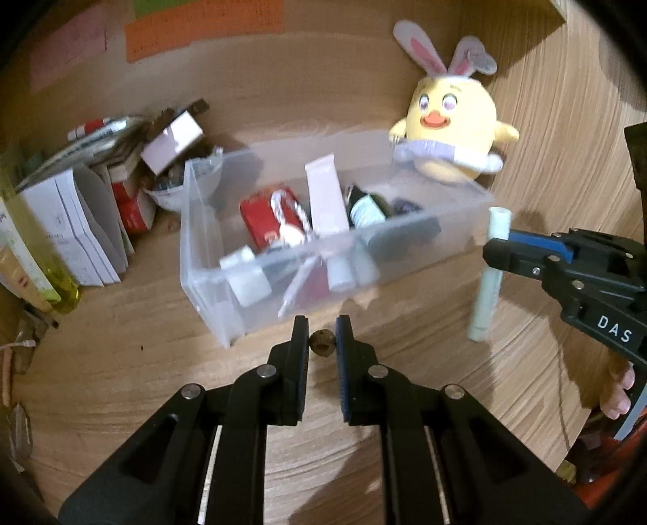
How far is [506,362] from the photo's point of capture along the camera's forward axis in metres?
0.153

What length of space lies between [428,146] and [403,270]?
18.6cm

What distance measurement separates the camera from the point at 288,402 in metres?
0.067

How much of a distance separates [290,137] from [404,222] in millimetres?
264

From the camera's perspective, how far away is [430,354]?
165 millimetres

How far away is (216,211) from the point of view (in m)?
0.254

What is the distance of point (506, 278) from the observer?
218 mm

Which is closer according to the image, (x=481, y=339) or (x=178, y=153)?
(x=481, y=339)

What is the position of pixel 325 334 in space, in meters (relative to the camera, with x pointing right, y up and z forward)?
(0.001, -0.039, 0.128)

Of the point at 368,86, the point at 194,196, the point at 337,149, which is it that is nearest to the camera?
the point at 194,196

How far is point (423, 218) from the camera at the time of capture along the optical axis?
15.9 cm

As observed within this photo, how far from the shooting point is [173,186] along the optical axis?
221mm

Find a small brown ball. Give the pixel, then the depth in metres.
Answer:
(322, 343), 0.123 metres

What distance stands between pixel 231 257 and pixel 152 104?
257 mm

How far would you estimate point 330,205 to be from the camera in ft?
0.723

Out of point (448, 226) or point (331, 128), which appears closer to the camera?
point (448, 226)

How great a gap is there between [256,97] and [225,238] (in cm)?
20.0

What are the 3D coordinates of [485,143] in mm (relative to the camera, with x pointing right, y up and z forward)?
(226, 163, 262)
